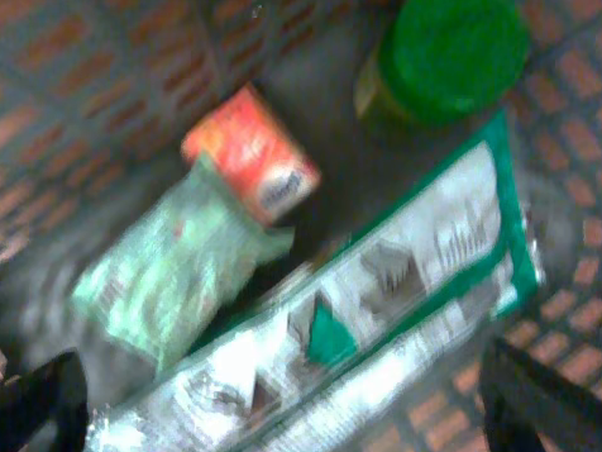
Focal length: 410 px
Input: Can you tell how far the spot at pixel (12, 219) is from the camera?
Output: 20 centimetres
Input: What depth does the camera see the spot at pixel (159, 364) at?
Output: 24 centimetres
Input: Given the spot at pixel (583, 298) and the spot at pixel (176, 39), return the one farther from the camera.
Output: the spot at pixel (583, 298)
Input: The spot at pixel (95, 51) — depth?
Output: 13 centimetres
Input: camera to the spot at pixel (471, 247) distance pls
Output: 22 centimetres
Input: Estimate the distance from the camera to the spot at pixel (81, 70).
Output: 14 centimetres
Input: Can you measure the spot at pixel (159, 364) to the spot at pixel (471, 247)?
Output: 19 centimetres
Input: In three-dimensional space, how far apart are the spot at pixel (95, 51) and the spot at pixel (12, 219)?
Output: 11 centimetres
